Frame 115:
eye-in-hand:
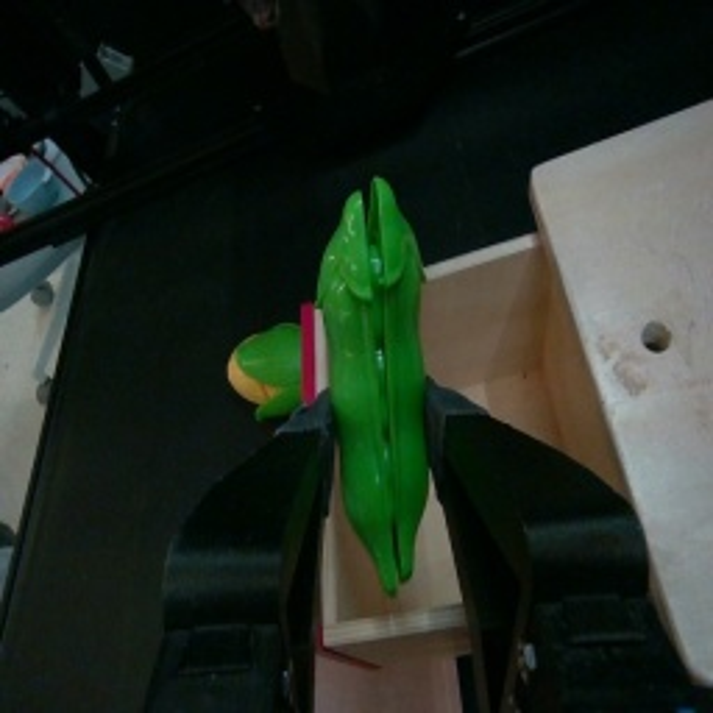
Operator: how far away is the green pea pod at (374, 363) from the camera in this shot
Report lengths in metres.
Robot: 0.122 metres.
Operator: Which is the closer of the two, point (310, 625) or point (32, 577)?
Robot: Point (310, 625).
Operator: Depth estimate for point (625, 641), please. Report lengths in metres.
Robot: 0.067 metres.
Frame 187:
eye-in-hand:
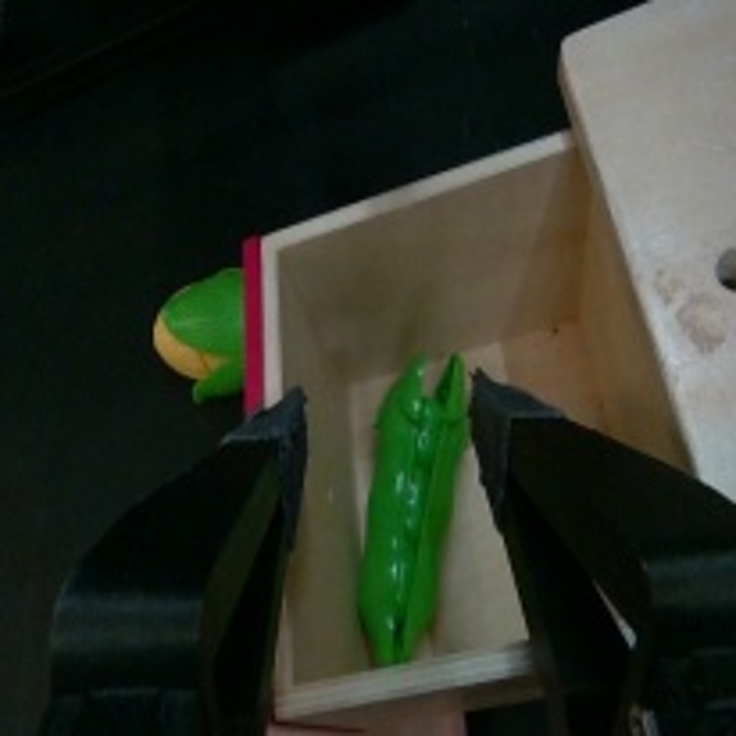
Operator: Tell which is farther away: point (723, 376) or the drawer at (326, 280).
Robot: The drawer at (326, 280).
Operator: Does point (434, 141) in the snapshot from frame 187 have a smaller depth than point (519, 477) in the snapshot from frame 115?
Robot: No.
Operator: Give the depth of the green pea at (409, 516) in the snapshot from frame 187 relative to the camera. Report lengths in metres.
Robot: 0.209 metres.
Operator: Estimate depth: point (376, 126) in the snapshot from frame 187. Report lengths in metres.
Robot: 0.335 metres.
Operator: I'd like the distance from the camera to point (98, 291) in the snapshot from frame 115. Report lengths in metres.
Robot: 0.433 metres.
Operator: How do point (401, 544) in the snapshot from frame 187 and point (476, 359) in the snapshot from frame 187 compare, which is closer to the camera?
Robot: Point (401, 544) in the snapshot from frame 187.
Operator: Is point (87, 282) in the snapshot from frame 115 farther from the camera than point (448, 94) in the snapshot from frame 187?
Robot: Yes.
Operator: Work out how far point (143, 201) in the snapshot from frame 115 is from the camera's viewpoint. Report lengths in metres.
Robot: 0.468 metres.
